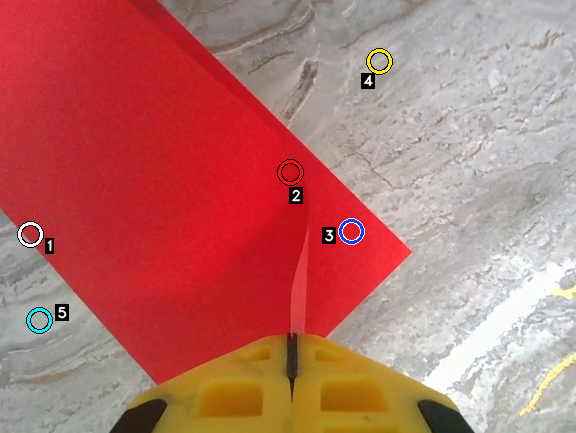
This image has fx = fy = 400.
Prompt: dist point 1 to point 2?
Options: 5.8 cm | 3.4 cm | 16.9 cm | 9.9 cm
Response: 9.9 cm

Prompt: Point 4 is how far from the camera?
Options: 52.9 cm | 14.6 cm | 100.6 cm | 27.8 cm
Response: 14.6 cm

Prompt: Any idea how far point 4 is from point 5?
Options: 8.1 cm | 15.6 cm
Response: 15.6 cm

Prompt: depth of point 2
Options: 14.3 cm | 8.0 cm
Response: 14.3 cm

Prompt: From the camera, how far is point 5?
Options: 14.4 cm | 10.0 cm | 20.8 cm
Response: 14.4 cm

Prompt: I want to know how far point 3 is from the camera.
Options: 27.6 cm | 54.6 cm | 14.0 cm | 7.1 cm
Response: 14.0 cm

